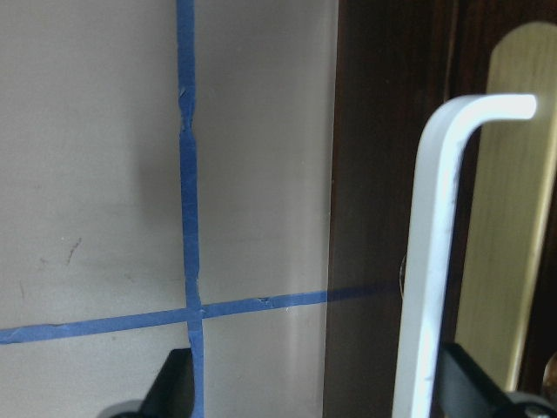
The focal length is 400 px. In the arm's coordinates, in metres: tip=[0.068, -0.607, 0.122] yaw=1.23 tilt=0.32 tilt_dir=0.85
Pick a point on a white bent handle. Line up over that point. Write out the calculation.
White bent handle: pixel (426, 261)
Spot straight below the gripper: (246, 255)
Offset right in the picture ≈ 0.031 m
Offset up in the picture ≈ 0.044 m
Picture right, in the arm's axes = (cos(yaw), sin(yaw)) = (cos(1.23), sin(1.23)) = (0.334, 0.942)
Picture up, in the arm's axes = (-sin(yaw), cos(yaw)) = (-0.942, 0.334)
Move = offset right · picture right + offset up · picture up = 0.031 · (0.334, 0.942) + 0.044 · (-0.942, 0.334) = (-0.031, 0.044) m
Goal = tip + move = (0.068, -0.607) + (-0.031, 0.044) = (0.037, -0.563) m
Distance to move = √((-0.031)² + 0.044²) = 0.054 m
Already lined up (within 0.02 m)? 0.054 ≥ 0.02, so no
